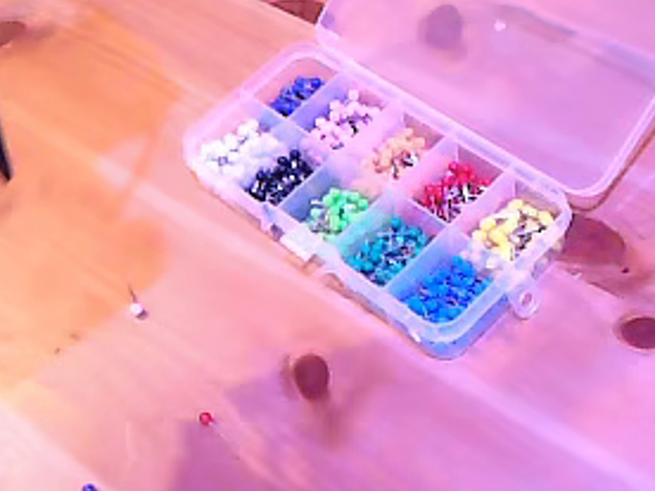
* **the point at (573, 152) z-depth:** 36.4 cm.
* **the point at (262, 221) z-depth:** 36.3 cm.
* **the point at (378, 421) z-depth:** 32.0 cm.
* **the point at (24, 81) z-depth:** 43.8 cm.
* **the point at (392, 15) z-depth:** 41.9 cm.
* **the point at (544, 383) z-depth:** 31.7 cm.
